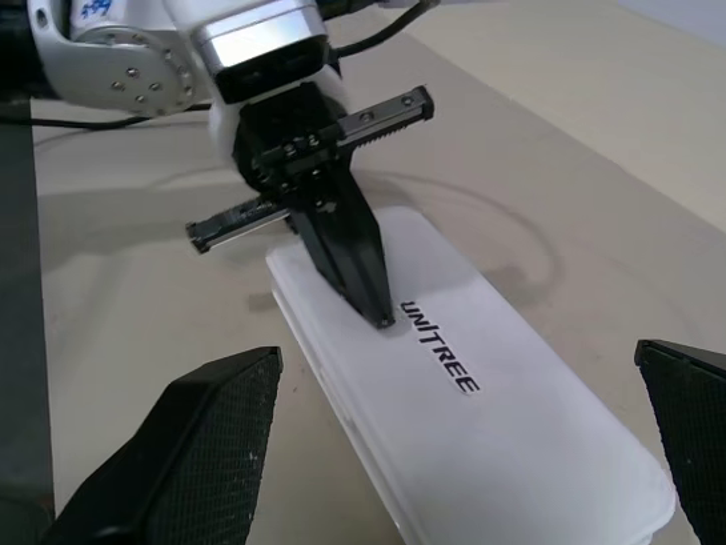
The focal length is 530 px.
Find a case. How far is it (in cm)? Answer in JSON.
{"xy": [520, 495], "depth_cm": 17.5}
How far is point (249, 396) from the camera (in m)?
0.086
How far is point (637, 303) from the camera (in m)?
0.279
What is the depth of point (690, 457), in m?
0.084
